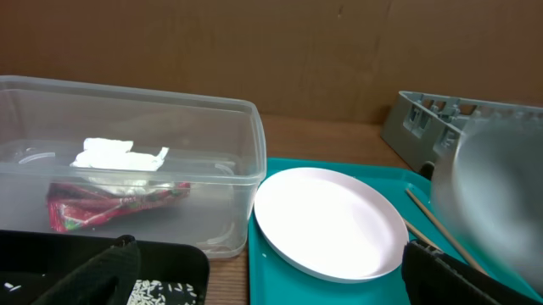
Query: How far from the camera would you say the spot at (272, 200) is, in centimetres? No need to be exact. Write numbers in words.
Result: thirty-five centimetres
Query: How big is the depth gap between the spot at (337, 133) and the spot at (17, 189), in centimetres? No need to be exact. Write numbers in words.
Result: thirty-eight centimetres
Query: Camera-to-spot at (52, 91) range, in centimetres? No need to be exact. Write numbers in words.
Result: thirty-four centimetres
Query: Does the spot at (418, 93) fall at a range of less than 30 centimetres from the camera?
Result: no
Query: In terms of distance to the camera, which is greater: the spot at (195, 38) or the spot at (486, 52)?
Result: the spot at (486, 52)
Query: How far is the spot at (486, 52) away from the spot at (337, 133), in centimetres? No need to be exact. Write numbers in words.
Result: thirty-nine centimetres
